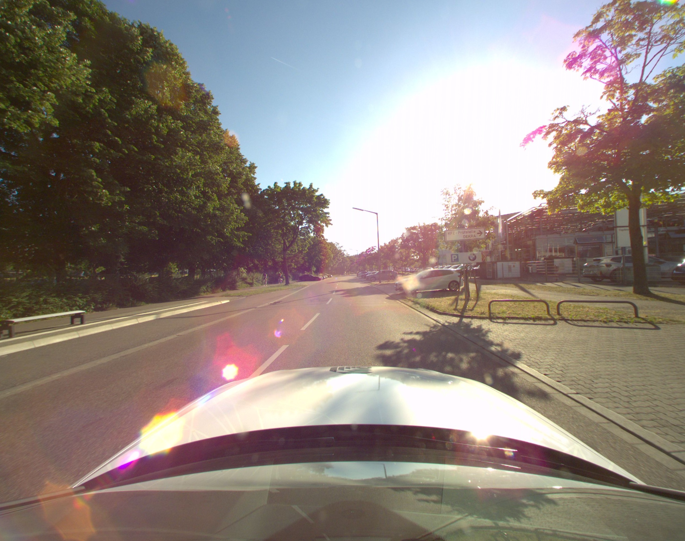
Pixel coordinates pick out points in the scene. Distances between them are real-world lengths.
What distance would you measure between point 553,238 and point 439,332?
36.3m

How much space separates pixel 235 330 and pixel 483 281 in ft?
69.3

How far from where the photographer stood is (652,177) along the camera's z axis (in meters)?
7.22

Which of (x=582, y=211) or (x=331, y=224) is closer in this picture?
(x=582, y=211)

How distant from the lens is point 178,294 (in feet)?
59.8

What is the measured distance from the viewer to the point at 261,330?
24.3 feet

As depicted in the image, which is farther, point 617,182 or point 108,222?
point 108,222

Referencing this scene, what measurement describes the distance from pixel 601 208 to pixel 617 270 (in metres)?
5.41

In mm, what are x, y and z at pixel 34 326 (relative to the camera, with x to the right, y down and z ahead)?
(-10615, 1922, 8706)

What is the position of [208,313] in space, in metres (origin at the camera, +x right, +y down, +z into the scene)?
(-6.28, 2.00, 11.60)

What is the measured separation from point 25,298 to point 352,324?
12426mm

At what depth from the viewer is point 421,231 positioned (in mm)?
35453

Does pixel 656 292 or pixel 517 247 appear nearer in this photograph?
pixel 656 292

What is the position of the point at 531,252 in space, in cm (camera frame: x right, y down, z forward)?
(2977, -260, 4141)

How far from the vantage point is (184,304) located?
14.5 meters

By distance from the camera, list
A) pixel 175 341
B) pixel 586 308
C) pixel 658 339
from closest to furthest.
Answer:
pixel 658 339, pixel 175 341, pixel 586 308

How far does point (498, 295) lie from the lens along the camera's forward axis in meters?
12.6

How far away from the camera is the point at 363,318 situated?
28.2 feet

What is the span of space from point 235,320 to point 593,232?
40038 millimetres

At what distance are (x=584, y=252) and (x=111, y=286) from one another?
44.6m

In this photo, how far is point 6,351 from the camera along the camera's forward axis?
5751 millimetres

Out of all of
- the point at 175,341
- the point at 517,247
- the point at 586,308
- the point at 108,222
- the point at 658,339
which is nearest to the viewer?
the point at 658,339

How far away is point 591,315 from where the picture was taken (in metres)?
6.87
